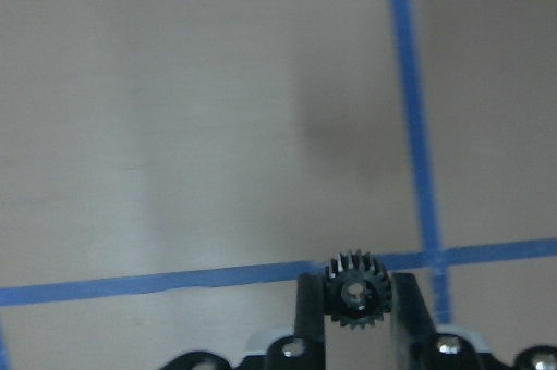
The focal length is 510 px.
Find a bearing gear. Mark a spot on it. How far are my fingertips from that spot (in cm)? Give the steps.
Where the fingertips would meet: at (356, 304), depth ~ 16.0 cm
Bearing gear: at (359, 284), depth ~ 15.5 cm
Forward = object depth - fingertip depth = 15.5 - 16.0 = -0.5 cm
Right of the fingertips ~ 0.1 cm
Down from the fingertips ~ -0.8 cm
Distance = sqrt(forward**2 + right**2 + down**2) = sqrt((-0.5)**2 + 0.1**2 + (-0.8)**2) = 0.9 cm
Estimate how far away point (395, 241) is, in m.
0.26
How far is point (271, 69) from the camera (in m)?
0.25
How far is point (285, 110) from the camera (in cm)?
25.3
